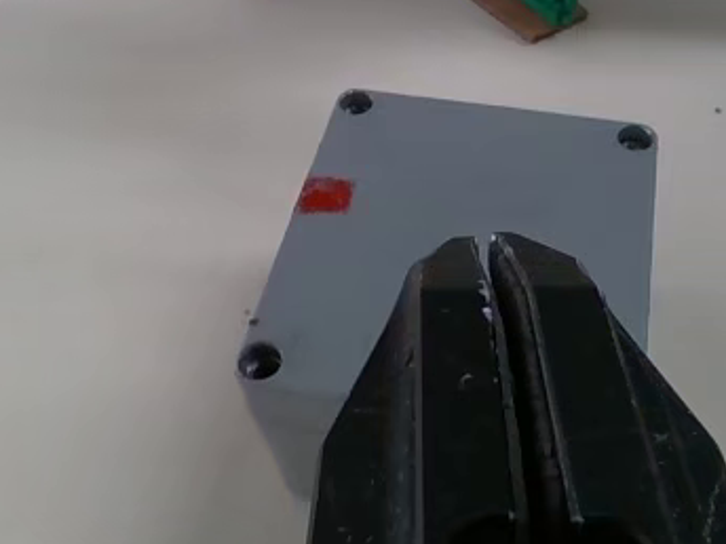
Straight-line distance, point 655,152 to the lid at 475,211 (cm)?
4.2
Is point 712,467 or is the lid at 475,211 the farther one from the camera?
lid at 475,211
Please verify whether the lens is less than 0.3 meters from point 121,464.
yes
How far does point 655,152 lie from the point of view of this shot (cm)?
17.1
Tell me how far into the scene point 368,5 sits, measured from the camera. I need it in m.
0.289
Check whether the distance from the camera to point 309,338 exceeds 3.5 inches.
yes
